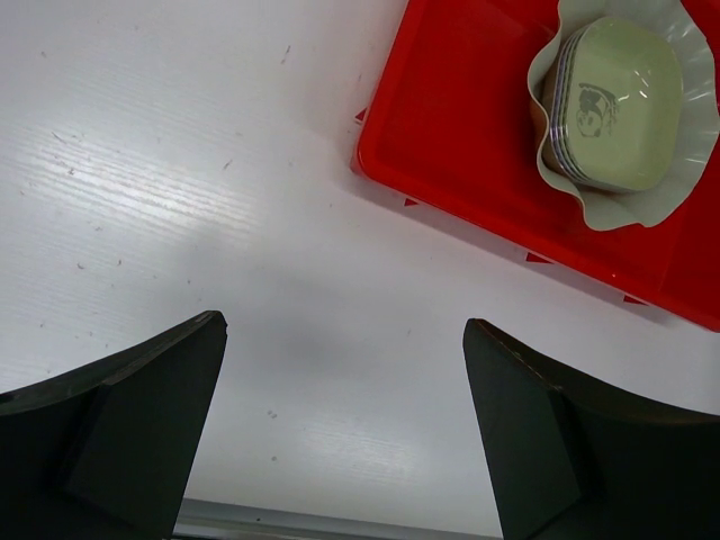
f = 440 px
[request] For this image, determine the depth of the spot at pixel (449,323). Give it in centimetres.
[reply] 43
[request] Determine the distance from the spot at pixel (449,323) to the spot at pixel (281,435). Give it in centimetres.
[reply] 19
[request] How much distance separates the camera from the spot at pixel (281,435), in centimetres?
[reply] 38
